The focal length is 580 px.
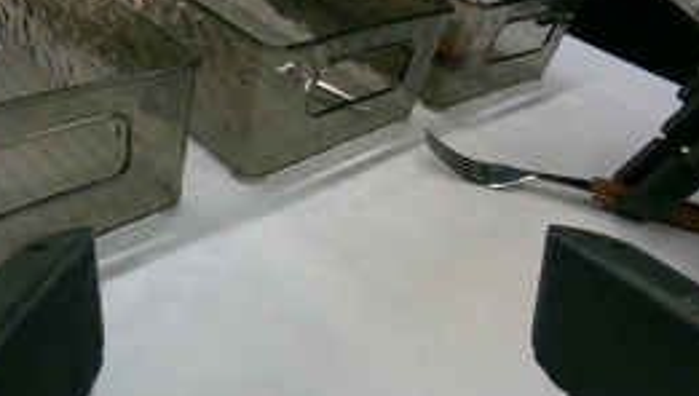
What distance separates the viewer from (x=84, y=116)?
7.92 inches

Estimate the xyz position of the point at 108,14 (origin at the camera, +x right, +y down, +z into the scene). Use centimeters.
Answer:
(-11.4, -8.7, 26.6)

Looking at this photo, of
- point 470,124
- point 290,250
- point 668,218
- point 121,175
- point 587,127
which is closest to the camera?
point 121,175

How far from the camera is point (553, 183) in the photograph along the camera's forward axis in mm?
381

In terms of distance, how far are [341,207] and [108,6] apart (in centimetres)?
15.0

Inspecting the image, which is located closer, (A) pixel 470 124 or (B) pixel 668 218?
(B) pixel 668 218

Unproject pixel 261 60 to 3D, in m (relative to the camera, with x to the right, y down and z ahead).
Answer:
(-0.040, -0.061, 0.256)

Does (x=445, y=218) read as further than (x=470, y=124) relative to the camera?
No

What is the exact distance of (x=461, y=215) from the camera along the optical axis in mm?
329

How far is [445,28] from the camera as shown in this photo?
0.393 meters

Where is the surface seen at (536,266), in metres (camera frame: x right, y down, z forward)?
(0.094, 0.035, 0.309)

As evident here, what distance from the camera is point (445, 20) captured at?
1.166 ft

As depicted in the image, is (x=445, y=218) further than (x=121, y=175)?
Yes

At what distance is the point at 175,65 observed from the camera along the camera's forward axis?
0.223 m

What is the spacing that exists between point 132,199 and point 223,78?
0.076 m

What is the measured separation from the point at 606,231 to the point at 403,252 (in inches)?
5.35

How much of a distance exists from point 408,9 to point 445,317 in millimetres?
205

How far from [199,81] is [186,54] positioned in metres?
0.060

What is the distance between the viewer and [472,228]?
32.2cm

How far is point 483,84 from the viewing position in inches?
17.41

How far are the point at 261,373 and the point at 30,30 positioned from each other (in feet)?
0.838

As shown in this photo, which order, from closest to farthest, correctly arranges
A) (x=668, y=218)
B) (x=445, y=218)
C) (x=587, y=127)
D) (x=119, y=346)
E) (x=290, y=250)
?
(x=119, y=346)
(x=290, y=250)
(x=445, y=218)
(x=668, y=218)
(x=587, y=127)

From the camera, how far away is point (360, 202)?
1.032 feet
